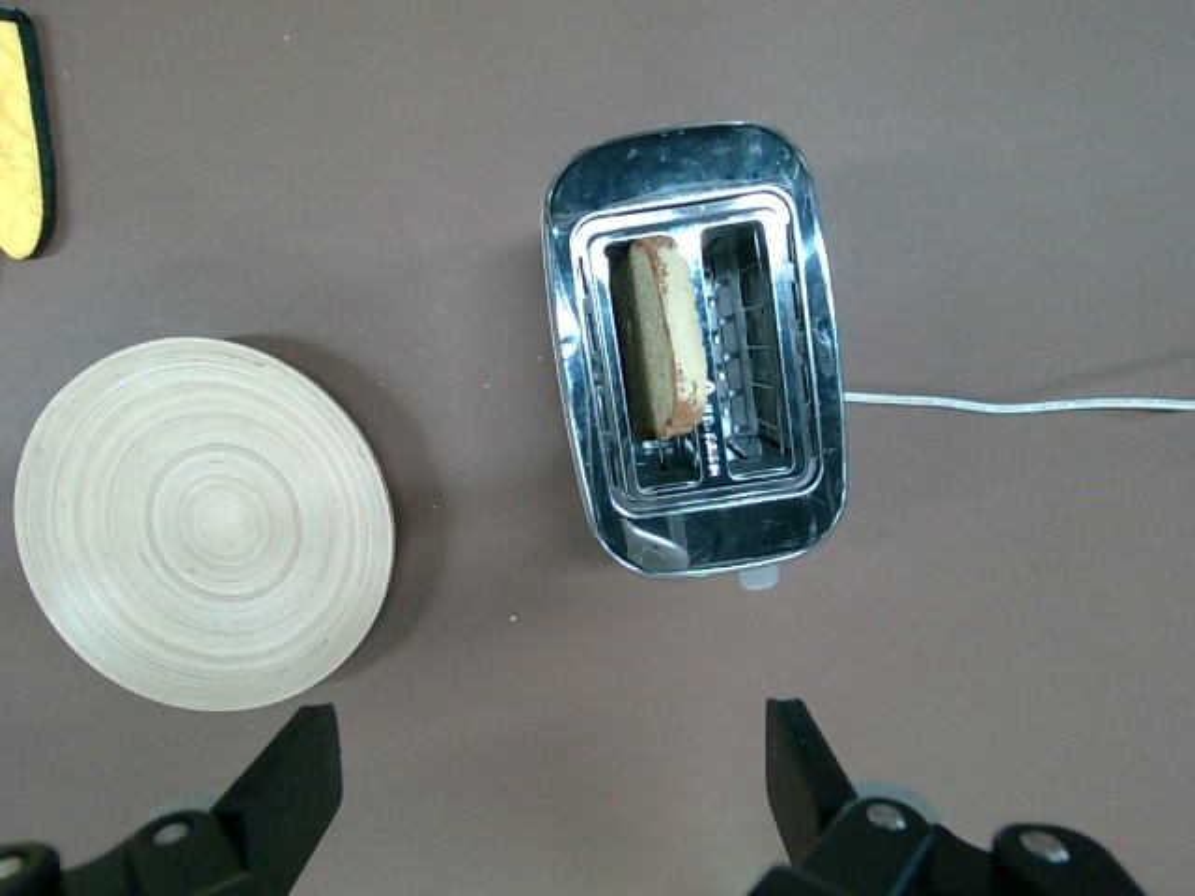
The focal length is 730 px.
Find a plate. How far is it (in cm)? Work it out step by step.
Location: (200, 508)
Edges: (15, 523), (393, 523)
Size in pixels = 393 − 15 = 378 px
Real size ≈ 30.1 cm
Depth = focal length × real size ÷ size in pixels = 730 × 30.1 ÷ 378 = 58.1 cm
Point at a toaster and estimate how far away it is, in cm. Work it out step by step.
Location: (740, 493)
Edges: (670, 130), (723, 571)
Size in pixels = √((723 − 670)² + (571 − 130)²) = 444 px
Real size ≈ 24.3 cm
Depth = focal length × real size ÷ size in pixels = 730 × 24.3 ÷ 444 = 40.0 cm
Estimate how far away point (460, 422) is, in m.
0.586
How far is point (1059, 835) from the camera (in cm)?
9.6
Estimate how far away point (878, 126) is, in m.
0.546
